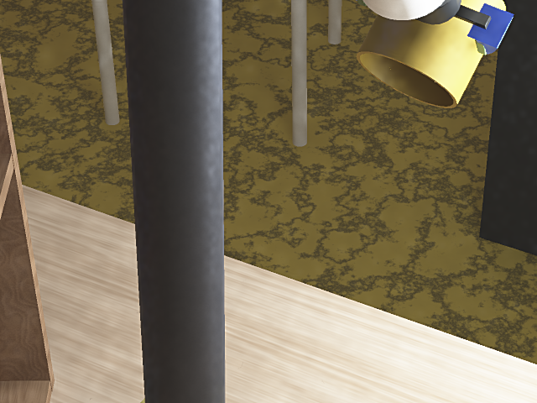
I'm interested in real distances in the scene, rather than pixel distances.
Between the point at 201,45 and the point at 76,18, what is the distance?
2356mm

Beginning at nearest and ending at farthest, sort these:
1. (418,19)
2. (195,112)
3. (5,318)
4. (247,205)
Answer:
(195,112) < (418,19) < (5,318) < (247,205)

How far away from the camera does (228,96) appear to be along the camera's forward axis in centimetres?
275.8

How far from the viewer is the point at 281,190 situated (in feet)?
8.233

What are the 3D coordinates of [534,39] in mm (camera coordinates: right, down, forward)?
(413, -252, 2102)

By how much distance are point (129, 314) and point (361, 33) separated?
1734 millimetres

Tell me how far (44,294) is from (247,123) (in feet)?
4.533

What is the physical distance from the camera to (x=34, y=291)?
115.3 cm

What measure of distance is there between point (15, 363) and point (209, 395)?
15.65 inches

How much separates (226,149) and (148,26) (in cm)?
191.4

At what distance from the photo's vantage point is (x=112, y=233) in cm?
140.3

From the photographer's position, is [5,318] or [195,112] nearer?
[195,112]

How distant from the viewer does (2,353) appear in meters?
1.199

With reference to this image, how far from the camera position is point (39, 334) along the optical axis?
118.4 cm

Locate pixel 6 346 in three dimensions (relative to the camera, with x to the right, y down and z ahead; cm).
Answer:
(-23.1, 12.8, 119.3)

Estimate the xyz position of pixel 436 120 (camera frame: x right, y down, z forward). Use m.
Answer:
(0.332, -0.160, 2.676)

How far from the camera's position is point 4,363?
120.6 centimetres

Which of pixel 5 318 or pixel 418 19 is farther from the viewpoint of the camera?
pixel 5 318

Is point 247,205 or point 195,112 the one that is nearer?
point 195,112

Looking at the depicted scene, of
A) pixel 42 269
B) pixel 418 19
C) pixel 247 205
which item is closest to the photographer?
pixel 418 19

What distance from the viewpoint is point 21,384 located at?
121.7 centimetres

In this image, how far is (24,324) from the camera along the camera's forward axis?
1.177 meters

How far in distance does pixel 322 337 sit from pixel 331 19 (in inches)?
66.11
